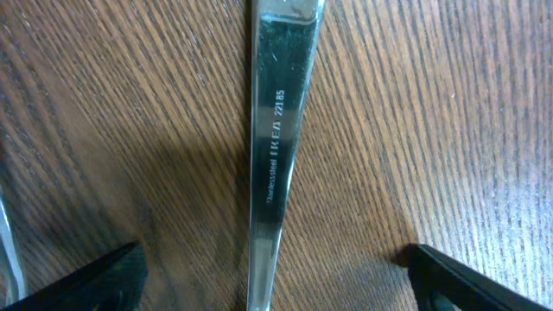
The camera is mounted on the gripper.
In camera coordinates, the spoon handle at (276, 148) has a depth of 8.0cm.
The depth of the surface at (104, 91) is 7.6cm.
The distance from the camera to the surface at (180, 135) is 8.1cm.
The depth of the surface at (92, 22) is 7.0cm.
